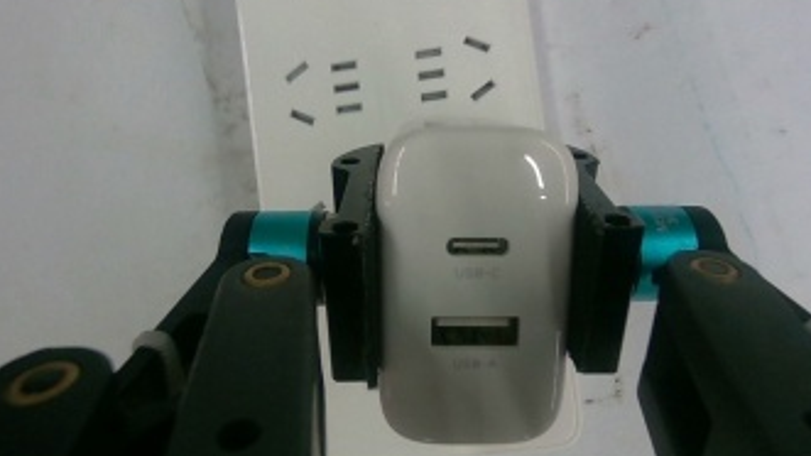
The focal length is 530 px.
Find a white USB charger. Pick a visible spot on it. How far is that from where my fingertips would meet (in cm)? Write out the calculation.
Where the fingertips would meet: pixel (457, 248), depth ~ 11.2 cm
White USB charger: pixel (474, 280), depth ~ 9.4 cm
Ahead = object depth - fingertip depth = 9.4 - 11.2 = -1.8 cm
Right of the fingertips ~ 0.1 cm
Down from the fingertips ~ 0.5 cm
Straight-line distance = sqrt(ahead**2 + right**2 + down**2) = sqrt((-1.8)**2 + 0.1**2 + 0.5**2) = 1.9 cm
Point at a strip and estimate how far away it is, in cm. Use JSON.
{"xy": [385, 35], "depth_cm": 15.4}
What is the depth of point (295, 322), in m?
0.07
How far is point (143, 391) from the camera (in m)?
0.07
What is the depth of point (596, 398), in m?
0.18
